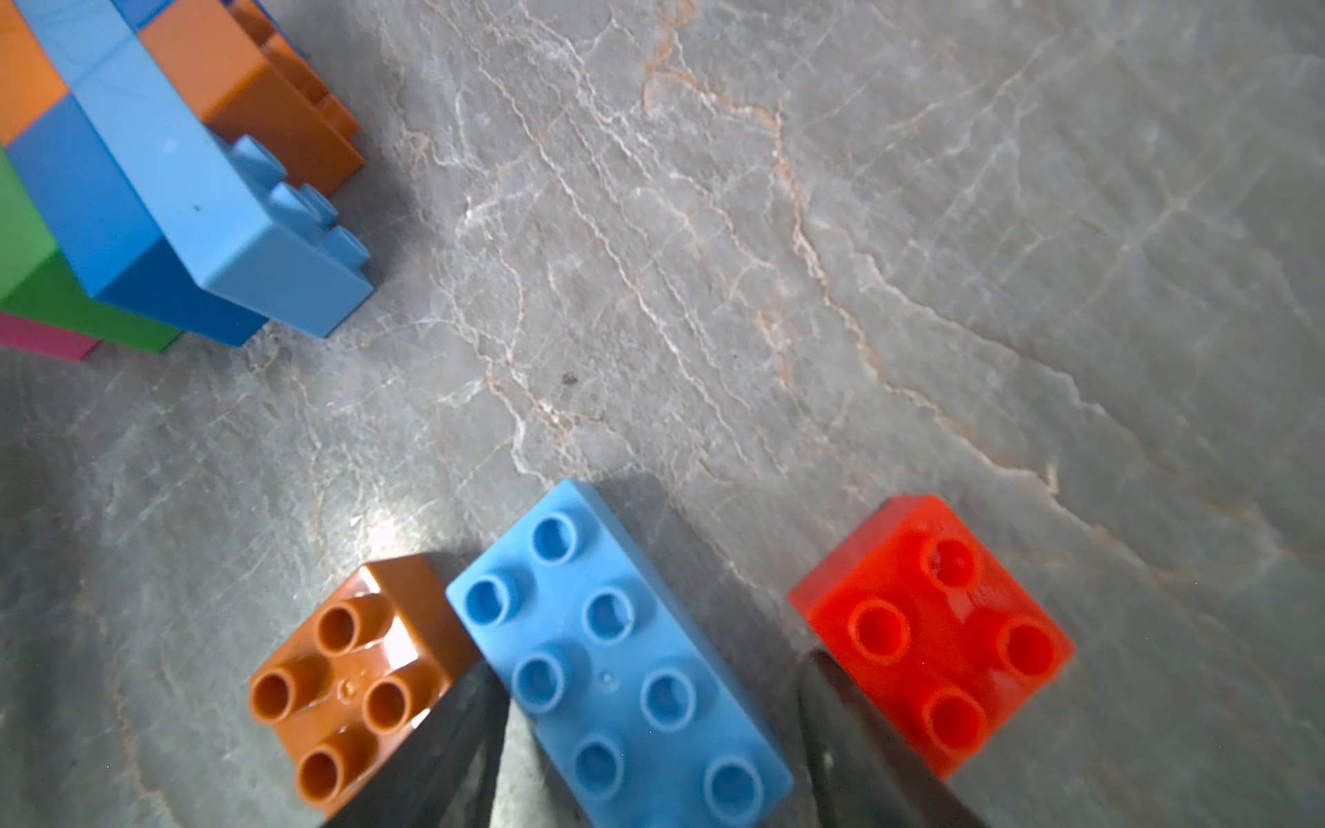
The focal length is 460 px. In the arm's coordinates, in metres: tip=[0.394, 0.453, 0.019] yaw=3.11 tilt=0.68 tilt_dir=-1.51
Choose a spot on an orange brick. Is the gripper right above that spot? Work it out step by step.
Orange brick: pixel (352, 682)
Where the gripper would land: (652, 677)
Gap right in the picture: about -0.058 m
Gap up in the picture: about 0.000 m
Picture right, in the arm's axes = (cos(yaw), sin(yaw)) = (cos(3.11), sin(3.11)) = (-1.000, 0.032)
Picture up, in the arm's axes = (-sin(yaw), cos(yaw)) = (-0.032, -1.000)
Move = gap right * picture right + gap up * picture up = -0.058 * (-1.000, 0.032) + 0.000 * (-0.032, -1.000) = (0.058, -0.002) m
Goal = tip + move = (0.394, 0.453) + (0.058, -0.002) = (0.452, 0.451) m
Length of the move = sqrt(0.058^2 + (-0.002)^2) = 0.058 m
Lined up (within 0.02 m)? 0.058 >= 0.02, so no
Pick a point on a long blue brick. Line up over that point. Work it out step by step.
Long blue brick: pixel (255, 237)
Where the gripper would land: (652, 677)
Gap right in the picture: about -0.080 m
Gap up in the picture: about 0.082 m
Picture right, in the arm's axes = (cos(yaw), sin(yaw)) = (cos(3.11), sin(3.11)) = (-1.000, 0.032)
Picture up, in the arm's axes = (-sin(yaw), cos(yaw)) = (-0.032, -1.000)
Move = gap right * picture right + gap up * picture up = -0.080 * (-1.000, 0.032) + 0.082 * (-0.032, -1.000) = (0.077, -0.085) m
Goal = tip + move = (0.394, 0.453) + (0.077, -0.085) = (0.471, 0.368) m
Length of the move = sqrt(0.077^2 + (-0.085)^2) = 0.115 m
Already lined up (within 0.02 m)? 0.115 >= 0.02, so no
